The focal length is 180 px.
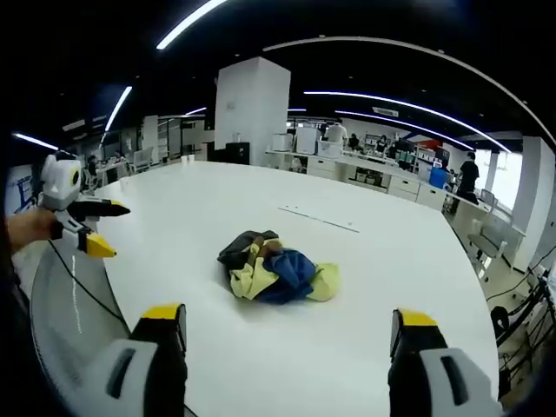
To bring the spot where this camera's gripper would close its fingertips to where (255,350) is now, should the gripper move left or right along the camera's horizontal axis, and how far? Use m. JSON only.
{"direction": "left", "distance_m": 0.053}

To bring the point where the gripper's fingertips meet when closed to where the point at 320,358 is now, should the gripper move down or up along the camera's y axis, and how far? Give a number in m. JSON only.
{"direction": "down", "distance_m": 0.128}

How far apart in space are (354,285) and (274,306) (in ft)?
0.533

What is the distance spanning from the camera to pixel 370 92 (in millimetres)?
3328

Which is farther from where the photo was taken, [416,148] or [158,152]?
[158,152]

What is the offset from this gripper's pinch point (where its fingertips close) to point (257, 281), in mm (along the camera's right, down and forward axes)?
(-55, 31, 138)

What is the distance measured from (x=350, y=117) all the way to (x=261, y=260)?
6.509m

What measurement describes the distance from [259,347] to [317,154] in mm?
2548

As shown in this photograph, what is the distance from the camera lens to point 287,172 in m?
1.234

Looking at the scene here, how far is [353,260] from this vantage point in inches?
16.06

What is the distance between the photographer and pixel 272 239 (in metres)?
0.366

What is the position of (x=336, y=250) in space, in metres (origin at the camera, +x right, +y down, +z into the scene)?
(0.125, 0.065, 0.440)

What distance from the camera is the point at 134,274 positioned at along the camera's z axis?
28.8 centimetres

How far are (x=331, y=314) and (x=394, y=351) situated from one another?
222mm

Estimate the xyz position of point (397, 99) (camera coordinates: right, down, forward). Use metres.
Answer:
(2.740, -3.082, 3.094)

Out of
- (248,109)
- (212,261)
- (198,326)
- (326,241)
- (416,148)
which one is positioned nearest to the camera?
(198,326)

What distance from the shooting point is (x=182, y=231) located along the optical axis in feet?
1.526

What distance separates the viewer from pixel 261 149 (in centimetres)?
278.7

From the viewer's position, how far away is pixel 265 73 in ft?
7.190

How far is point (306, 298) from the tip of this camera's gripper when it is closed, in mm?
189

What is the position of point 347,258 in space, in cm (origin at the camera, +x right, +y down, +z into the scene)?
(14.6, 8.1, 41.1)

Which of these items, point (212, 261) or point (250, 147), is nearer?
point (212, 261)

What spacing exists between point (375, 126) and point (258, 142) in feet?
14.799

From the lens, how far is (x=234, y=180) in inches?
38.83

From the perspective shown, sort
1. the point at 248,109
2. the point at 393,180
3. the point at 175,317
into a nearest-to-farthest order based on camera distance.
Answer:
1. the point at 175,317
2. the point at 393,180
3. the point at 248,109

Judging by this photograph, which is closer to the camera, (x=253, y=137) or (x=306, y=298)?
(x=306, y=298)

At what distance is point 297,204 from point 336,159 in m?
1.919
